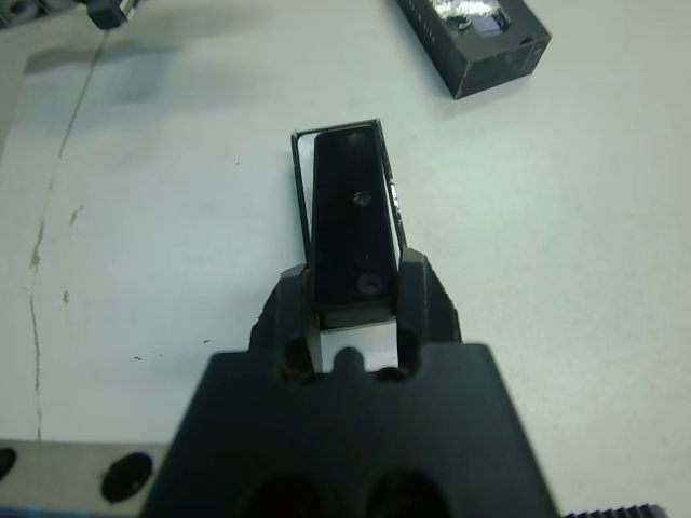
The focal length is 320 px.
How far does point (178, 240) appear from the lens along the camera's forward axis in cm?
18.1

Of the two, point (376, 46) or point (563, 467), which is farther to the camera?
point (376, 46)

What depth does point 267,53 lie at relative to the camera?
0.212 m

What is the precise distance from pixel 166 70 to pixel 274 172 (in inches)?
4.44

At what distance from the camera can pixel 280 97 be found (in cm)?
20.3

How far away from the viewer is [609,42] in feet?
0.664

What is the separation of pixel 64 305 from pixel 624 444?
0.294 meters

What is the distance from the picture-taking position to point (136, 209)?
0.614 ft

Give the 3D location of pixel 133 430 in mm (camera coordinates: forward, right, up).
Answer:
(157, -111, -76)

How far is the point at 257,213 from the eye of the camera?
0.183 meters

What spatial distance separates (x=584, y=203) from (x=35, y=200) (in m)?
0.325

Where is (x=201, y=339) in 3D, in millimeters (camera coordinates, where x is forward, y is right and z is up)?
(166, -81, -33)

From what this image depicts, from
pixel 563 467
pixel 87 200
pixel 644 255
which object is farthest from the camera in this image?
pixel 87 200

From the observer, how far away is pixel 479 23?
0.587ft

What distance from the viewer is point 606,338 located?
15.8 cm

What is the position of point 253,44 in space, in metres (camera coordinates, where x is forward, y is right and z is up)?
(0.215, -0.070, 0.157)

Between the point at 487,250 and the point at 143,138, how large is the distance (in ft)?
0.718

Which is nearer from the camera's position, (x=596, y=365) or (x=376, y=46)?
(x=596, y=365)

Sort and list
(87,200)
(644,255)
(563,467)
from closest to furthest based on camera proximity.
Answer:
(563,467), (644,255), (87,200)

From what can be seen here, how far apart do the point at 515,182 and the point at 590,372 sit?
10.6 cm

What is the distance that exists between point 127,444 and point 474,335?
7.02 inches

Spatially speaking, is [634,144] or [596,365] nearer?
[596,365]

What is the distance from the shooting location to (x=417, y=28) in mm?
207
